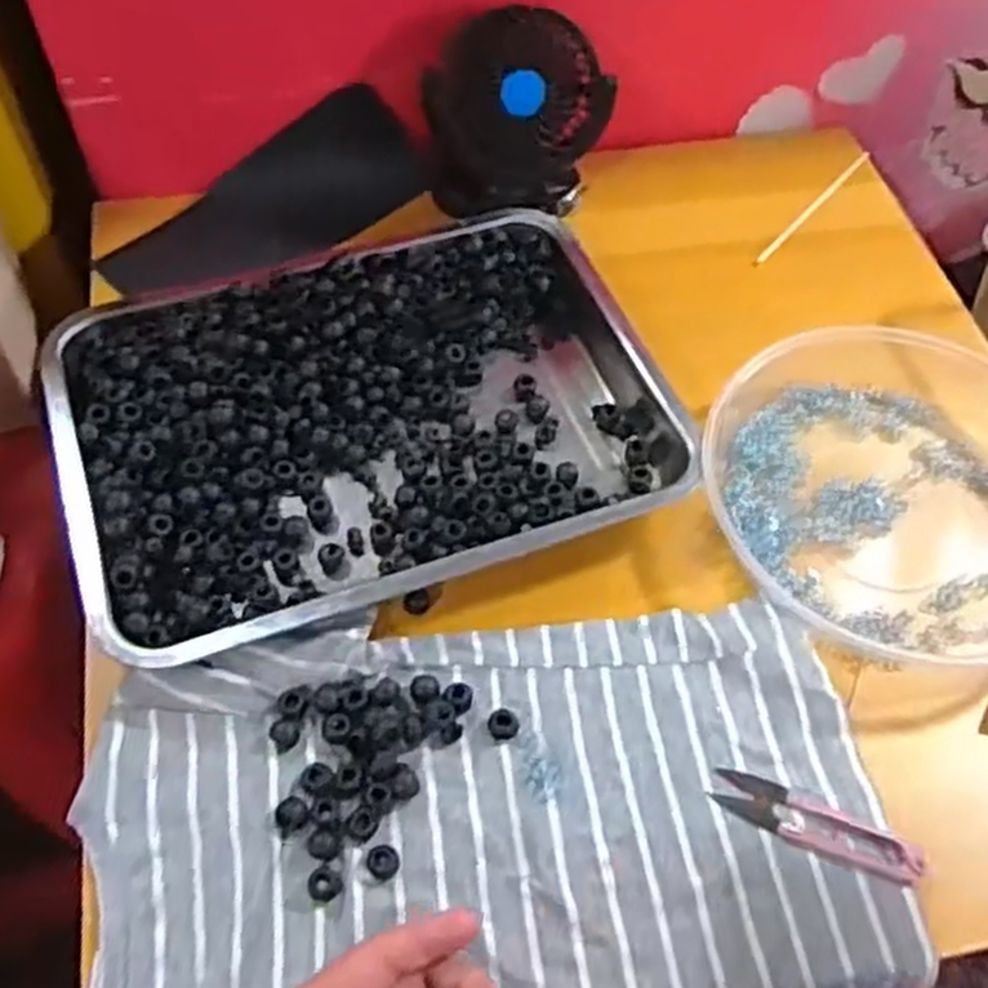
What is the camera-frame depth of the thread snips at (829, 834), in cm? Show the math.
Edges: (714, 789), (921, 875)
Actual span across the line of sight ≈ 11.0 cm
Span in the image = √((921 − 714)² + (875 − 789)²) = 224 px
Focal length ≈ 990 px
Depth = focal length × actual span / span in the image = 990 × 11.0 / 224 = 48.6 cm
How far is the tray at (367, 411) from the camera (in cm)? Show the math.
Edges: (62, 519), (659, 369)
Actual span across the line of sight ≈ 37.2 cm
Span in the image = √((659 − 62)² + (519 − 369)²) = 616 px
Depth = focal length × actual span / span in the image = 990 × 37.2 / 616 = 59.8 cm
